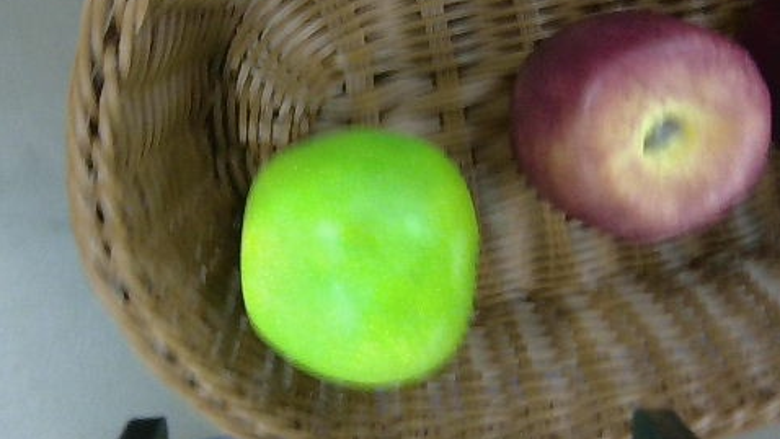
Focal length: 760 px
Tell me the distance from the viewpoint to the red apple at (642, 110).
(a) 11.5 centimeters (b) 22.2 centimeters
b
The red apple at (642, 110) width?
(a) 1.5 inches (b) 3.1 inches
b
